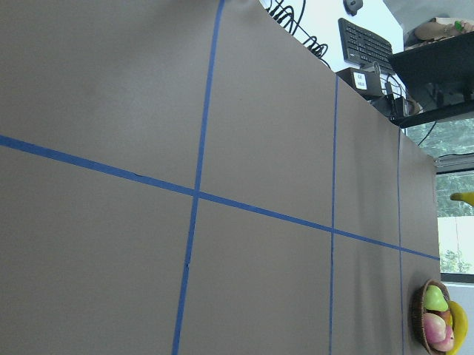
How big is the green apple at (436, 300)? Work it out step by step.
Real size ≈ 7.4 cm
Edge pixels: (436, 286), (436, 310)
Size in pixels = 310 - 286 = 24 px
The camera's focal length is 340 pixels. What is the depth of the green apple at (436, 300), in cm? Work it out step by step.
Depth = focal length * real size / size in pixels = 340 * 7.4 / 24 = 104.8 cm
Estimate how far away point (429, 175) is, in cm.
132.5
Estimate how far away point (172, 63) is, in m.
0.51
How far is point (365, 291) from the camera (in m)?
0.85
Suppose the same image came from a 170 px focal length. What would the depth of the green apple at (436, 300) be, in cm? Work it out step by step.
Depth = focal length * real size / size in pixels = 170 * 7.4 / 24 = 52.4 cm
